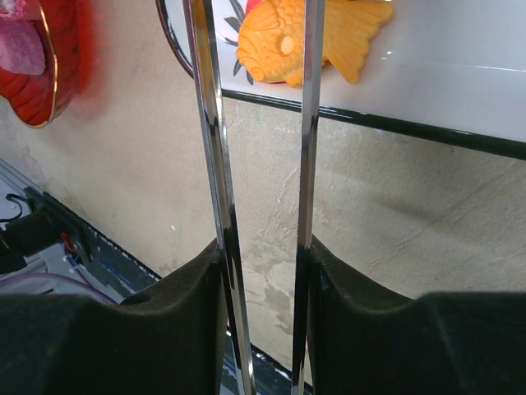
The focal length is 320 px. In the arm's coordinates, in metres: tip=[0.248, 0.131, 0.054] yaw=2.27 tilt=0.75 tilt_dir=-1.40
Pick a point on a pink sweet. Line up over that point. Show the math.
Pink sweet: pixel (22, 57)
Where the gripper would land: (316, 197)
Error right in the picture ≈ -0.293 m
Error up in the picture ≈ 0.056 m
Picture right, in the arm's axes = (cos(yaw), sin(yaw)) = (cos(2.27), sin(2.27)) = (-0.644, 0.765)
Picture up, in the arm's axes = (-sin(yaw), cos(yaw)) = (-0.765, -0.644)
Move = error right × picture right + error up × picture up = -0.293 × (-0.644, 0.765) + 0.056 × (-0.765, -0.644) = (0.146, -0.260) m
Goal = tip + move = (0.248, 0.131) + (0.146, -0.260) = (0.394, -0.129) m
Distance to move = √(0.146² + (-0.260)²) = 0.298 m
Already lined up (within 0.02 m)? 0.298 ≥ 0.02, so no
